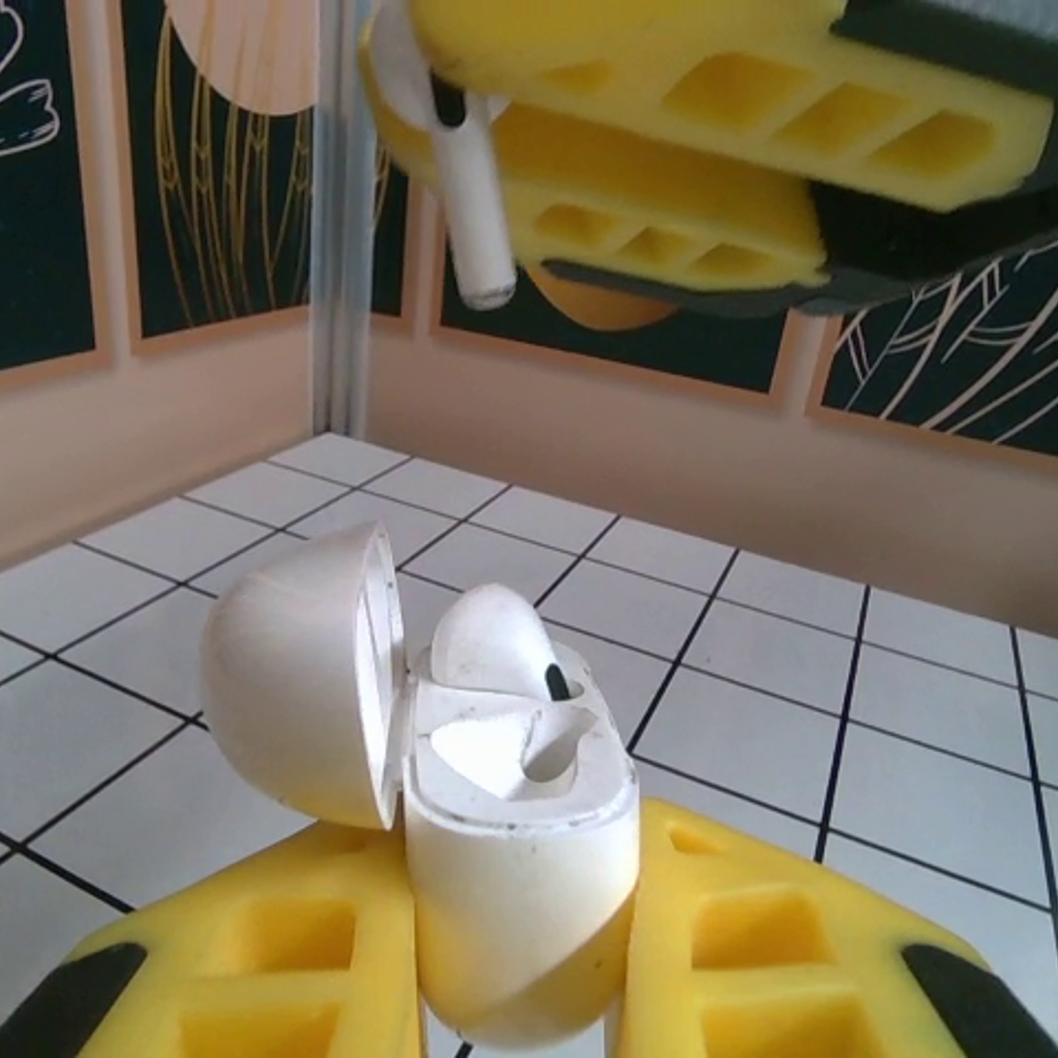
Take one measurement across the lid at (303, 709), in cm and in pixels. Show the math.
True size: about 2.3 cm
Opposite edges: (303, 545), (303, 812)
Size in pixels = 812 - 545 = 267 px
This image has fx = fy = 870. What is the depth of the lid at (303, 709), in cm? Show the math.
Depth = focal length * true size / size in pixels = 870 * 2.3 / 267 = 7.5 cm
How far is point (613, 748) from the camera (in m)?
0.078
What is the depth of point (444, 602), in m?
0.574
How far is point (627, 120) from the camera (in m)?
0.083
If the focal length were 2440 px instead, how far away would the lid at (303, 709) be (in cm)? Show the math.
Depth = focal length * true size / size in pixels = 2440 * 2.3 / 267 = 21.0 cm
